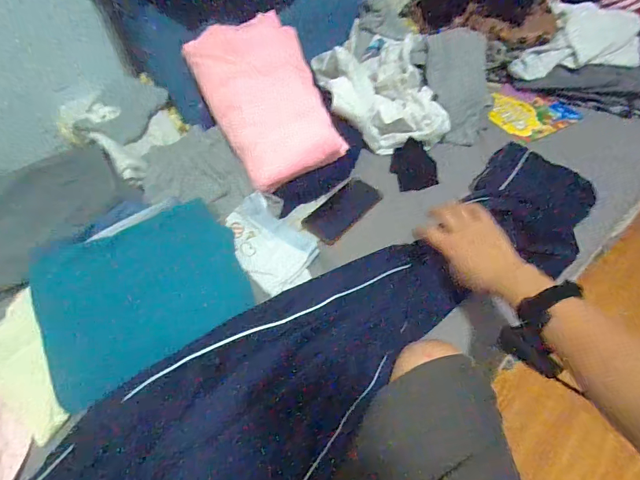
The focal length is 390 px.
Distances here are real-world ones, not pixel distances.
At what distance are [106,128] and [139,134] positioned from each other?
0.055 m

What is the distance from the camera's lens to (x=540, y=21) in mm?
939

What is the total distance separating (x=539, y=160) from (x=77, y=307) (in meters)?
0.806

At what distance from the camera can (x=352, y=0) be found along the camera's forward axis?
3.070 ft

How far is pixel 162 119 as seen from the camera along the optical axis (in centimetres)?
79.5

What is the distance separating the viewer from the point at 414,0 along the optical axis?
1.035 meters

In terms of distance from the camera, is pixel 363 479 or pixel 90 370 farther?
pixel 90 370

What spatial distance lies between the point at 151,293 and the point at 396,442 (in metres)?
0.402

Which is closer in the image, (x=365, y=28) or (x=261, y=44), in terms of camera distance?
(x=261, y=44)

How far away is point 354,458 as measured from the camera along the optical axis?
0.440 meters

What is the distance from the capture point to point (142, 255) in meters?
0.621

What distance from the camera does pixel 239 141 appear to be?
69.0 cm

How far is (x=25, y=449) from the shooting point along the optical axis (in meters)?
0.492

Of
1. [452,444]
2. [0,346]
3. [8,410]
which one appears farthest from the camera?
[0,346]

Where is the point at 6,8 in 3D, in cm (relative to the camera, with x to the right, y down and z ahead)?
(-53.4, -39.5, 70.3)

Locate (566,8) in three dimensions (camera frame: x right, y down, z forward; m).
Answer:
(0.608, -0.569, 0.935)

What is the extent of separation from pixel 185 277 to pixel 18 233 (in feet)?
0.982

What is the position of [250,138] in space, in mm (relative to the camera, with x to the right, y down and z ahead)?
(-118, -174, 682)

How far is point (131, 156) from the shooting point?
73.7cm

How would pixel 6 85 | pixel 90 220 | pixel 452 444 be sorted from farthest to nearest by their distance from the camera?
pixel 6 85, pixel 90 220, pixel 452 444

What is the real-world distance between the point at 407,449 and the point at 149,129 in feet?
2.321

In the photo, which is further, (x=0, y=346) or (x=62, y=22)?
(x=62, y=22)

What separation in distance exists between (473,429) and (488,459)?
0.031 meters
